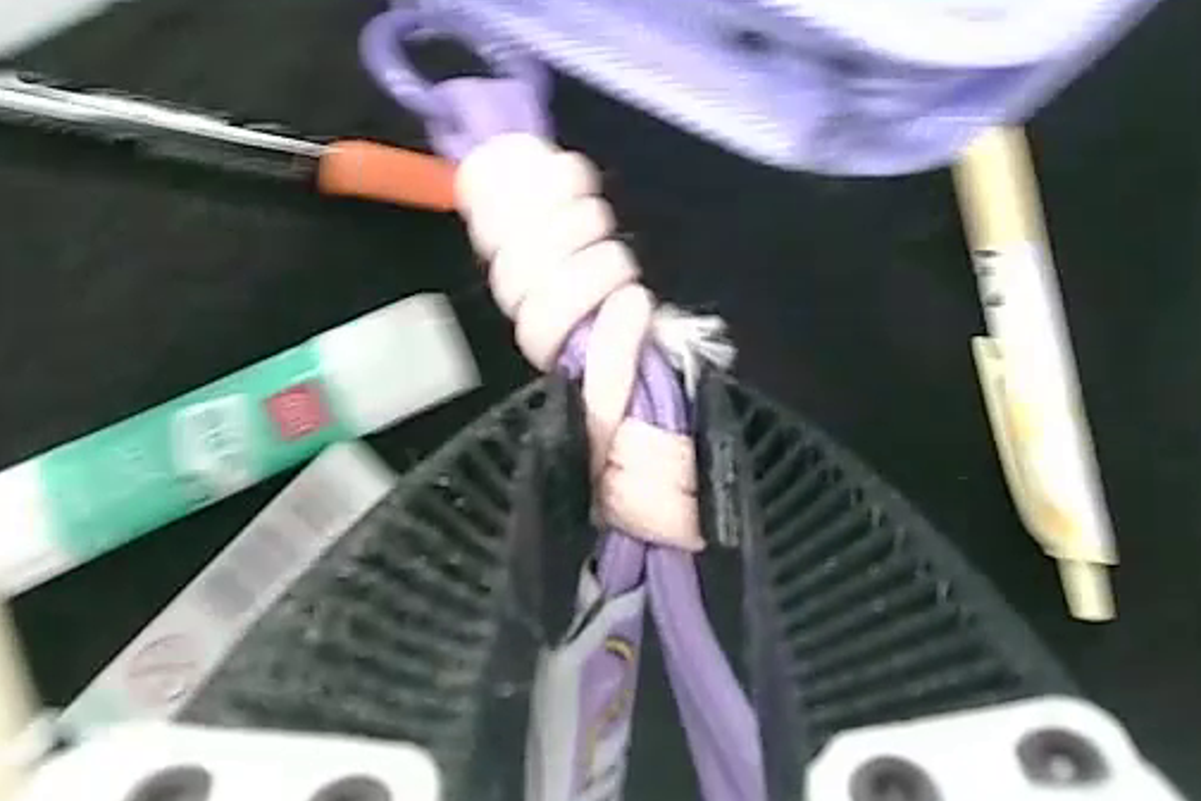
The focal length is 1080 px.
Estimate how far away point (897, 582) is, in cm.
9.4
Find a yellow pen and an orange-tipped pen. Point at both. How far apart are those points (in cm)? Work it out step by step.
Yellow pen: at (1023, 363), depth ≈ 22.1 cm
Orange-tipped pen: at (215, 141), depth ≈ 21.7 cm
Gap across the image ≈ 16.9 cm
Depth gap = 22.1 - 21.7 = 0.4 cm
Total distance = √(gap across the image² + depth gap²) = √(16.9² + 0.4²) = 16.9 cm
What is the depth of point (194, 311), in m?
0.208
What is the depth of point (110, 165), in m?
0.215
